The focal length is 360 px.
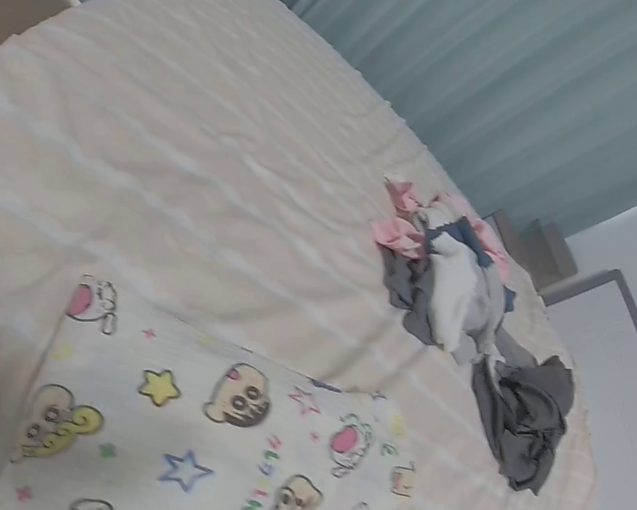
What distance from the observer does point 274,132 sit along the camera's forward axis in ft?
1.70

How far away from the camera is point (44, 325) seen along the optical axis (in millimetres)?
171

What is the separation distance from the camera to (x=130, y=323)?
7.84 inches

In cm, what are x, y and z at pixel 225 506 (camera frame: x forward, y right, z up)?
(16.5, -4.8, -13.9)

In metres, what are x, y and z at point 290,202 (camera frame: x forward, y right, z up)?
(0.447, -0.033, 0.063)

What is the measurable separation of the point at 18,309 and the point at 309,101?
62.1 centimetres

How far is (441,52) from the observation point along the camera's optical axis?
1.28 meters

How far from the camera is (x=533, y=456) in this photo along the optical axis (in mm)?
622

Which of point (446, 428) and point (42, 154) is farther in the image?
point (446, 428)

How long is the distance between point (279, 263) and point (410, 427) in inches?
10.07

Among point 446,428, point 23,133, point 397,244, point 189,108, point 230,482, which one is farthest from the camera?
point 397,244

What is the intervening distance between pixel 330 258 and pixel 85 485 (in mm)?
362

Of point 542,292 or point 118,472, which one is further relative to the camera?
point 542,292

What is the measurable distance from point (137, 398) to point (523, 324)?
1.34 meters

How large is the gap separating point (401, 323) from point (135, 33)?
1.751 ft

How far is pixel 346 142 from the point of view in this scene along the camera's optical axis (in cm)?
69.7

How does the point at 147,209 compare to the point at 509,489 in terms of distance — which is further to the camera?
the point at 509,489

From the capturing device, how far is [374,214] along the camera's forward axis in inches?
24.51

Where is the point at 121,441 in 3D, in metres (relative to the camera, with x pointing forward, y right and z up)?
(0.147, -0.098, -0.091)

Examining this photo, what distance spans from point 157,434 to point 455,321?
19.09 inches

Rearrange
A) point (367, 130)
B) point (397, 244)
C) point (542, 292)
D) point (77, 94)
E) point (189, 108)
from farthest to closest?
1. point (542, 292)
2. point (367, 130)
3. point (397, 244)
4. point (189, 108)
5. point (77, 94)

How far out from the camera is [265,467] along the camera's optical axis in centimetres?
19.2

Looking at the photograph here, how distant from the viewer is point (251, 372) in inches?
8.86
